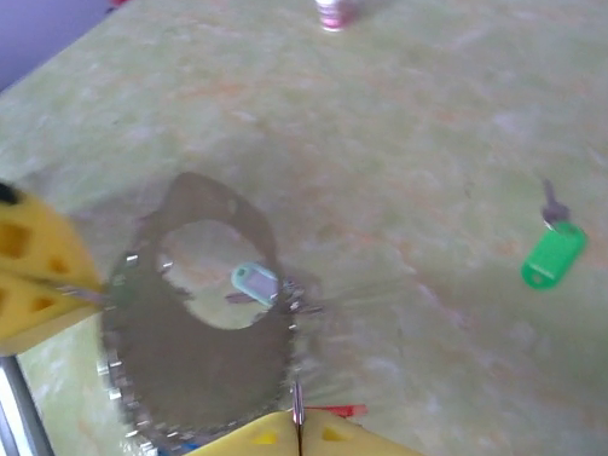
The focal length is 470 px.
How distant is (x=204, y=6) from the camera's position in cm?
54.2

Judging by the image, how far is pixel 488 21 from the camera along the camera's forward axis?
0.412 meters

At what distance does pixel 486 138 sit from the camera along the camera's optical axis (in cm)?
35.0

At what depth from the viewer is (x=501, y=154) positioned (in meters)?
0.340

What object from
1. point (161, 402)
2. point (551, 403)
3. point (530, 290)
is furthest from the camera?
point (530, 290)

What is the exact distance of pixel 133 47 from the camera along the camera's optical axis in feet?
1.766

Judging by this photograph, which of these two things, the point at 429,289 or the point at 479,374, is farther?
the point at 429,289

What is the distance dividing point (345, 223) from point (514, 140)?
5.28 inches

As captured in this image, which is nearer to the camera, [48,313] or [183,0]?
[48,313]

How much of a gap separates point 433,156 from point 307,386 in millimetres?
189

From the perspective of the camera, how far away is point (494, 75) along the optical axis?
0.379 meters

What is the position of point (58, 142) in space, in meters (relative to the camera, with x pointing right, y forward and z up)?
(-0.255, 0.484, 0.089)

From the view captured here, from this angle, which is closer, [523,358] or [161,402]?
[161,402]

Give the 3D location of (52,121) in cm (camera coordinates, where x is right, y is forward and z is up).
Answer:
(-27.3, 50.6, 11.5)

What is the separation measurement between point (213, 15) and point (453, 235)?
1.241 ft

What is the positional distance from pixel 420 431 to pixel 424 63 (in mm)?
293

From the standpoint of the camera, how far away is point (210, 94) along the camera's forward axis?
0.459 meters

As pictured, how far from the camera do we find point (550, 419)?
9.69 inches

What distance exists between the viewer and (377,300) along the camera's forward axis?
1.004ft

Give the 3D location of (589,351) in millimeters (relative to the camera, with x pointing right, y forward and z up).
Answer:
(158, 259, -68)

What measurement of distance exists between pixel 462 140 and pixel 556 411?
0.638 feet

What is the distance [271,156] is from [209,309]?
13.8 centimetres

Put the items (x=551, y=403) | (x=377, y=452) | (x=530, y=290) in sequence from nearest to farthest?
(x=377, y=452) < (x=551, y=403) < (x=530, y=290)
